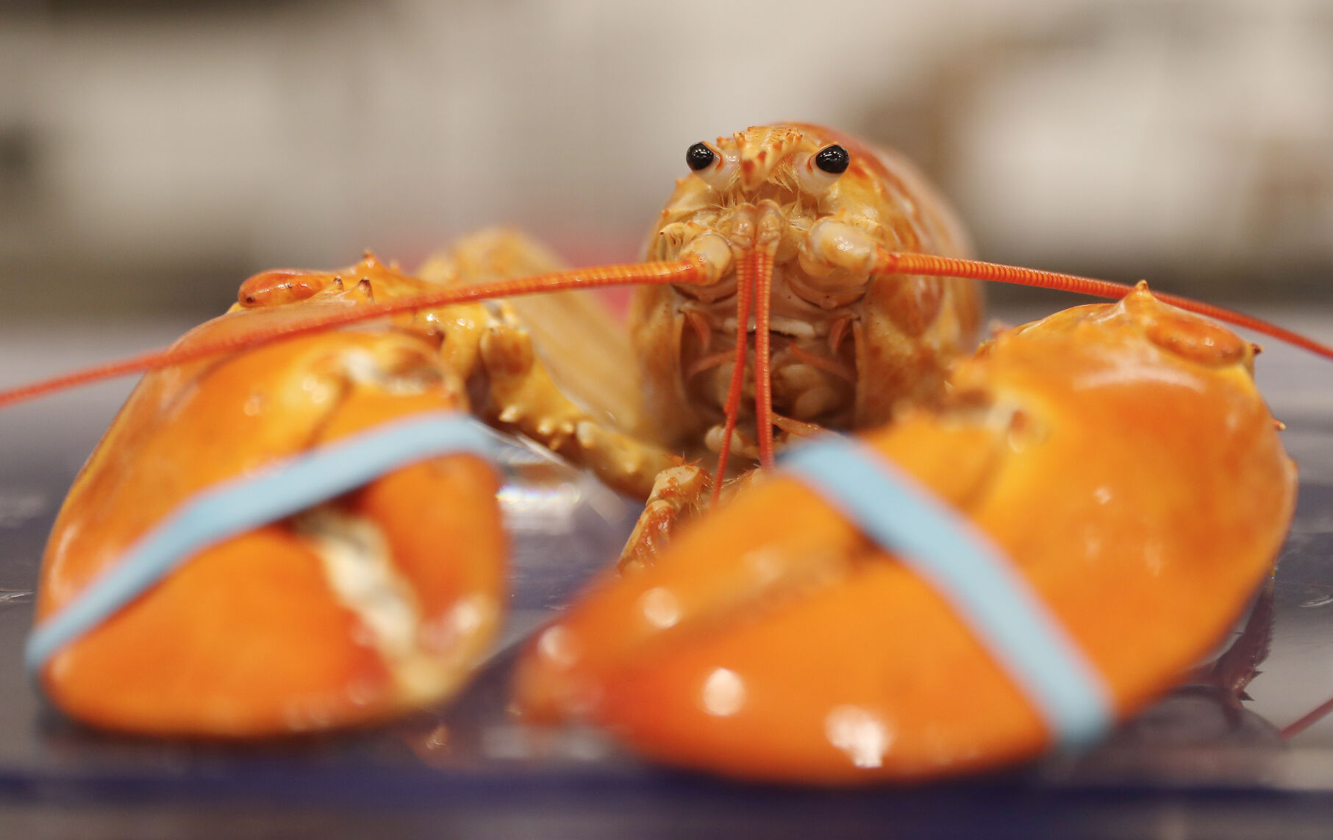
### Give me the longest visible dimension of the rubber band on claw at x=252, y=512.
7.0 cm end to end.

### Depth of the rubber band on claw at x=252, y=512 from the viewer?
20.1 cm from the camera.

